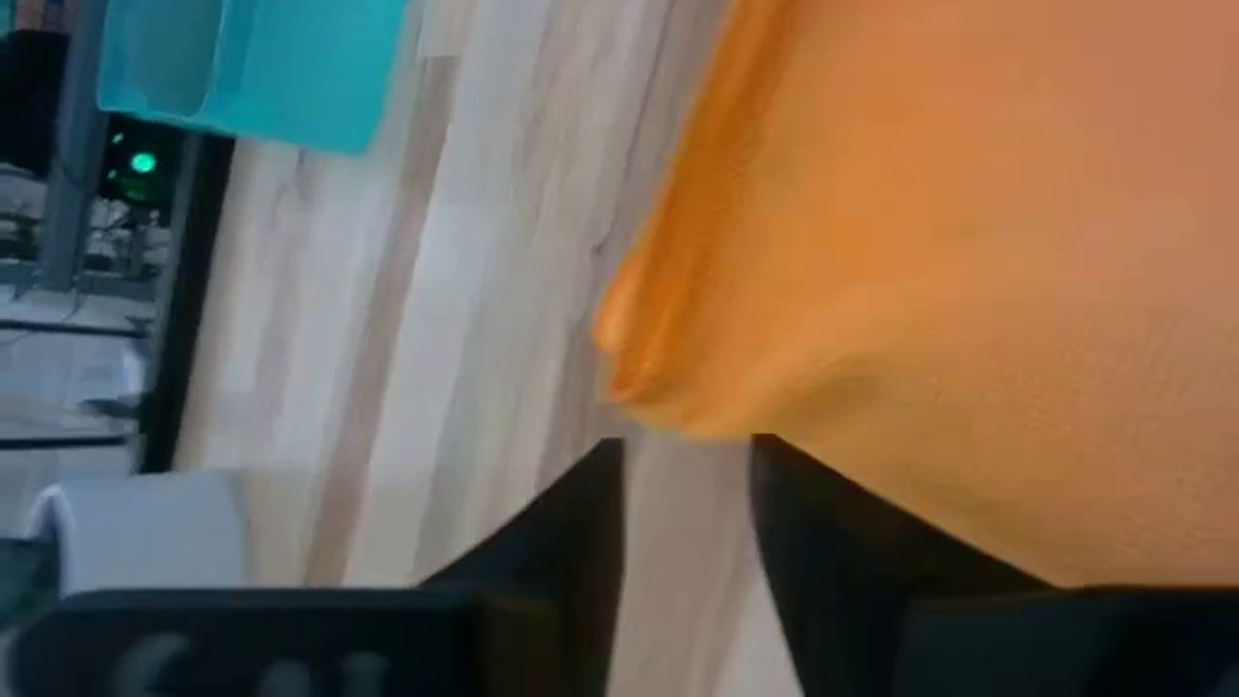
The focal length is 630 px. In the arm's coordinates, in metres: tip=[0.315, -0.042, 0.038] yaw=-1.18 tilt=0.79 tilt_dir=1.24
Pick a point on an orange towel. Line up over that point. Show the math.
Orange towel: at (926, 287)
Spot straight below the gripper: (793, 458)
Error right in the picture: about 0.032 m
Error up in the picture: about 0.036 m
Picture right, in the arm's axes = (cos(yaw), sin(yaw)) = (cos(-1.18), sin(-1.18)) = (0.381, -0.925)
Picture up, in the arm's axes = (-sin(yaw), cos(yaw)) = (0.925, 0.381)
Move = error right * picture right + error up * picture up = 0.032 * (0.381, -0.925) + 0.036 * (0.925, 0.381) = (0.045, -0.016) m
New position = tip + move = (0.315, -0.042) + (0.045, -0.016) = (0.360, -0.058) m
Length of the move = sqrt(0.045^2 + (-0.016)^2) = 0.048 m
Already lined up (within 0.02 m)? 0.048 >= 0.02, so no
